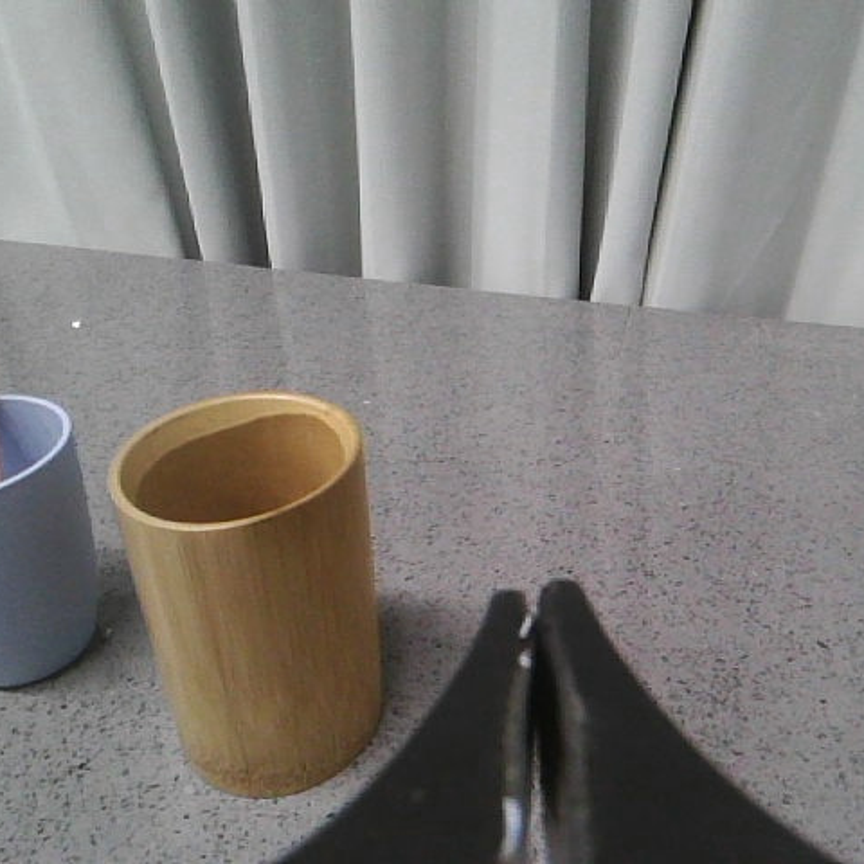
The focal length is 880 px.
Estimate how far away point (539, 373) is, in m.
0.617
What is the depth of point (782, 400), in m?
0.593
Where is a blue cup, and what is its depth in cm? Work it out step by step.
Location: (29, 589)
Edges: (29, 396), (29, 681)
Apparent size = 681 - 396 = 285 px
True size ≈ 11.7 cm
Depth = focal length × true size / apparent size = 880 × 11.7 / 285 = 36.1 cm
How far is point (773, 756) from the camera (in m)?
0.352
